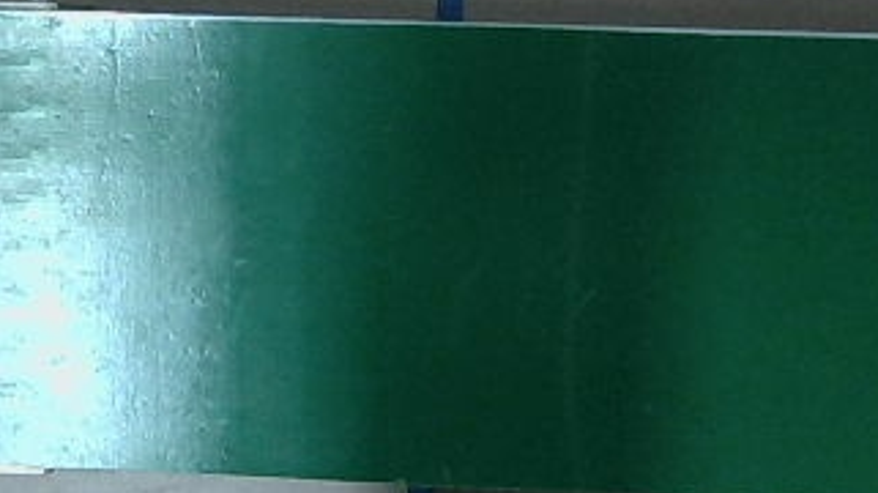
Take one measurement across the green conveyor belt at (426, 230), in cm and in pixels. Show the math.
Physical size ≈ 14.8 cm
Edges: (419, 482), (433, 25)
Size in the image = √((433 - 419)² + (482 - 25)²) = 457 px
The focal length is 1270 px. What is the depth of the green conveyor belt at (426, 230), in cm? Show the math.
Distance = focal length · physical size / size in the image = 1270 · 14.8 / 457 = 41.1 cm
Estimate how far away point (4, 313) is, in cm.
41.4
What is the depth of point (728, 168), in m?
0.398
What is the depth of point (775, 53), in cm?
39.3
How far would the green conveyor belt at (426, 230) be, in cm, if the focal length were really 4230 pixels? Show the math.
Distance = focal length · physical size / size in the image = 4230 · 14.8 / 457 = 137.0 cm
